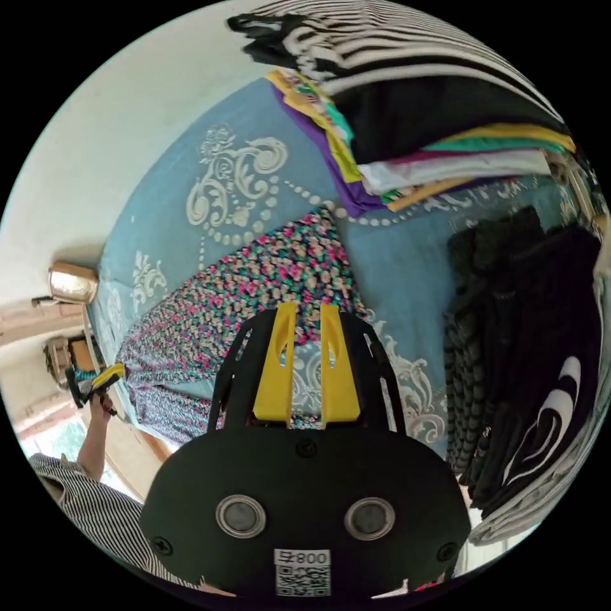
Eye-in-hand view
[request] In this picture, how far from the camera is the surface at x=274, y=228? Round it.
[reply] 23 centimetres
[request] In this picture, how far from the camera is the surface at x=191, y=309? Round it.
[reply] 30 centimetres
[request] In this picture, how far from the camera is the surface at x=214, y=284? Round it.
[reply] 27 centimetres
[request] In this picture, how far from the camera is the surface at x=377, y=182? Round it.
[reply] 13 centimetres
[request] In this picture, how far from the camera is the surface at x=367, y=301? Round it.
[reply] 21 centimetres
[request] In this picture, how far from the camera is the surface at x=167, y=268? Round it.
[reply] 31 centimetres
